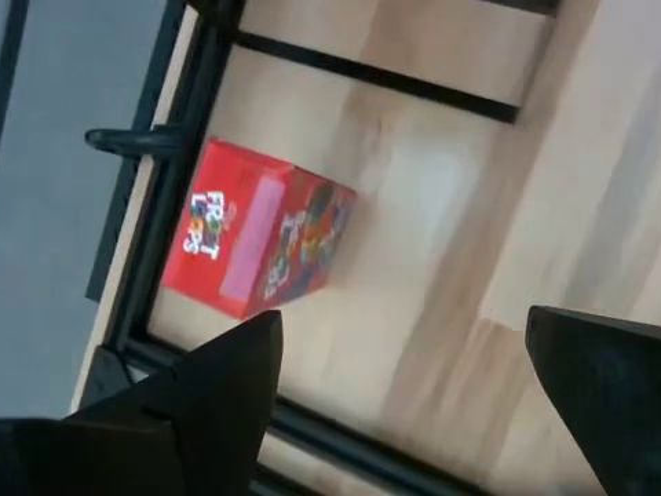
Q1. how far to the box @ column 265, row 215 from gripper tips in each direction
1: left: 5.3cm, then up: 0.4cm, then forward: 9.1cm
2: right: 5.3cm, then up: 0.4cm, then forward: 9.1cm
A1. 1

